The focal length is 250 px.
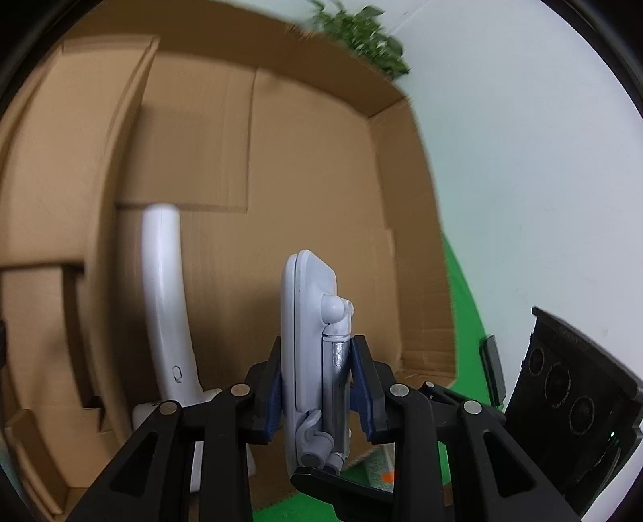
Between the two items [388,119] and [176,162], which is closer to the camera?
[176,162]

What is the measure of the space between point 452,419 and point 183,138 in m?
0.217

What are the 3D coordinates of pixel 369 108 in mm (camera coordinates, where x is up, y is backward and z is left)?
(212, -254, -57)

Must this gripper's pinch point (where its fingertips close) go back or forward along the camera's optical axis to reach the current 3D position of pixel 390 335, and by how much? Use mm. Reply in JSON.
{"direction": "forward", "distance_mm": 117}

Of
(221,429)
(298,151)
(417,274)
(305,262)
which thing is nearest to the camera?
(221,429)

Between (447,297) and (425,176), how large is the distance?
0.127 meters

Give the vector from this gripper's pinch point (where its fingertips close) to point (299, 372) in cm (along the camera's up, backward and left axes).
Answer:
(-0.2, 4.0, 0.9)

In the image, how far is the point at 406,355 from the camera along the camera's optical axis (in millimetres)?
253

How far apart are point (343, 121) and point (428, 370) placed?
29.1 cm

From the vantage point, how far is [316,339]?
98mm

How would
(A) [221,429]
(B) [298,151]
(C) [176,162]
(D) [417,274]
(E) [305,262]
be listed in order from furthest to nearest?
(D) [417,274], (B) [298,151], (C) [176,162], (E) [305,262], (A) [221,429]

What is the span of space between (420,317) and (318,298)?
17.9 cm

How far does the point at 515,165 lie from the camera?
0.409m

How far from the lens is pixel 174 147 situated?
5.16 inches

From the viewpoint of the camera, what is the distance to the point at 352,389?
0.109 m

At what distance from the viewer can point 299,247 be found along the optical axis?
189mm

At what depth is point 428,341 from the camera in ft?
0.773

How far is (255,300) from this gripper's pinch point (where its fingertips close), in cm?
5.7

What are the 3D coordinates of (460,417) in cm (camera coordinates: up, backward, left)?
(-4.6, -6.3, -4.5)

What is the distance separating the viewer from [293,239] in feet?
0.611

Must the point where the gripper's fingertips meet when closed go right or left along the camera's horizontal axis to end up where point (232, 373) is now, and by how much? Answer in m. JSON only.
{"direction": "left", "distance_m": 0.057}

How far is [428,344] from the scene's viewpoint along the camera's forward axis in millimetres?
236

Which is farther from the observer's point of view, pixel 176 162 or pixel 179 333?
pixel 176 162

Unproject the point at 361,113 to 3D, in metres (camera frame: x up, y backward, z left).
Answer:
(0.209, -0.262, -0.048)

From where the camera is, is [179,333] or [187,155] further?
[187,155]

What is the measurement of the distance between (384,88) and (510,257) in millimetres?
463

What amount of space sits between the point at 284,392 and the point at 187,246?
10.4cm
